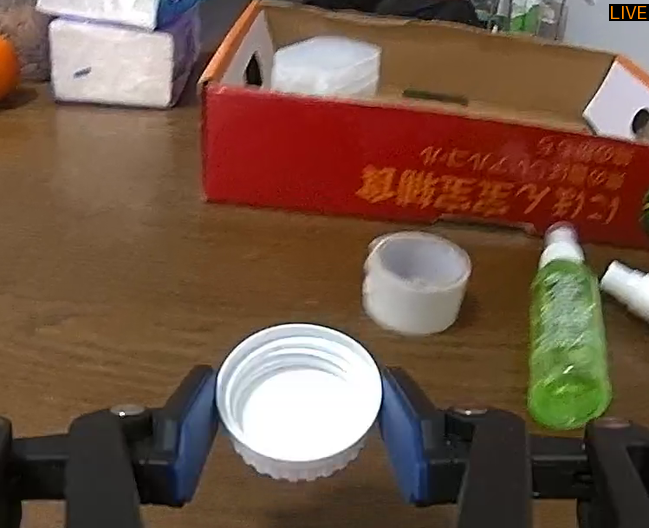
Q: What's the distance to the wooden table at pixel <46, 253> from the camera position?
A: 12.1 in
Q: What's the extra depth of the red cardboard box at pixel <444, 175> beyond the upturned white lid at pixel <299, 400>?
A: 7.9 in
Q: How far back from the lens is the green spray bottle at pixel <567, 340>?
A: 9.7 in
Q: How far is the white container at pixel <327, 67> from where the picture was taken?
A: 13.2 in
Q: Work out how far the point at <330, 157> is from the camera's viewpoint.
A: 13.5 in
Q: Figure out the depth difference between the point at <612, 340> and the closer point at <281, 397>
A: 5.9 in
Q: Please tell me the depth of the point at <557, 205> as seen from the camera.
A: 14.0 in
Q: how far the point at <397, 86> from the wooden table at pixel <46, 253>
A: 13.8 in
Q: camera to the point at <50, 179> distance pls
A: 14.6 in
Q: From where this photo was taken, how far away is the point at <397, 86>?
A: 21.6 in
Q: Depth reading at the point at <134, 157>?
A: 15.9 in
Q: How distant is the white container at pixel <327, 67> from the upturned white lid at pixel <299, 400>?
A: 9.2 in
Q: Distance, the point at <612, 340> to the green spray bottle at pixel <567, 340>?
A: 2.7 in
